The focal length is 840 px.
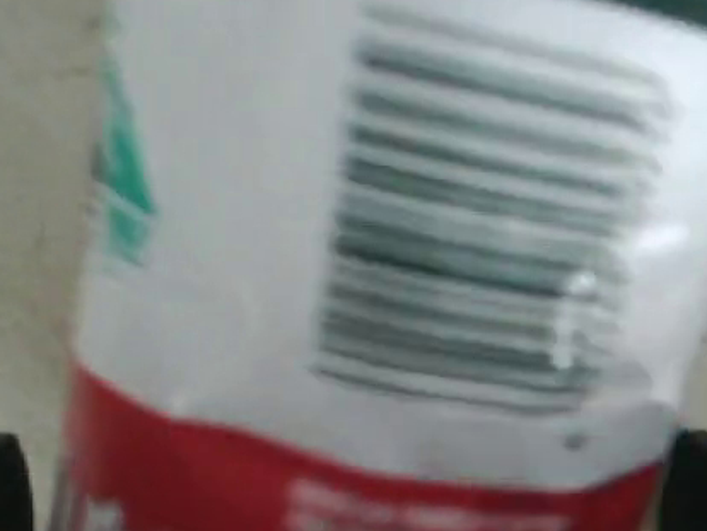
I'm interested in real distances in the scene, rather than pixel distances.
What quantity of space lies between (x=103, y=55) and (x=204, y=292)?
5.5cm

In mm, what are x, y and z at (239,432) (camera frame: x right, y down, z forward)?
(-11, 16, 82)

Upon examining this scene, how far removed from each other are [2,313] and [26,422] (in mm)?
18

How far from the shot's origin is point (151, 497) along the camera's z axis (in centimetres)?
8.3

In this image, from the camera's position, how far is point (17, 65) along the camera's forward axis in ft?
0.413

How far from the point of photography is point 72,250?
5.14 inches

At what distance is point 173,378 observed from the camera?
0.085 m

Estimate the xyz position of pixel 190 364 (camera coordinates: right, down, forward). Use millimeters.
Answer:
(-16, 10, 85)

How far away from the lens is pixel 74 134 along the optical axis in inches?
4.99

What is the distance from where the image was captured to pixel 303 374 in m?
0.082

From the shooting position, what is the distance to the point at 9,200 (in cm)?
13.0

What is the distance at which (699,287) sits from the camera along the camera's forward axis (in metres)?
0.112

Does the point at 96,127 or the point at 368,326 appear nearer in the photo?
the point at 368,326

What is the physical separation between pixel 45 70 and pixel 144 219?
0.050 m

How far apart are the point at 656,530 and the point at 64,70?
0.110 m

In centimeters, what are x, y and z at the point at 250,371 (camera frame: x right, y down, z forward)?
(-1.0, 1.0, 8.3)

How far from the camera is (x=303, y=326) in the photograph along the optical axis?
0.083 m

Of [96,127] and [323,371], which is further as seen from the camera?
[96,127]

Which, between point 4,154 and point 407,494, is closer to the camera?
point 407,494

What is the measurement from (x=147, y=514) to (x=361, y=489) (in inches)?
0.84
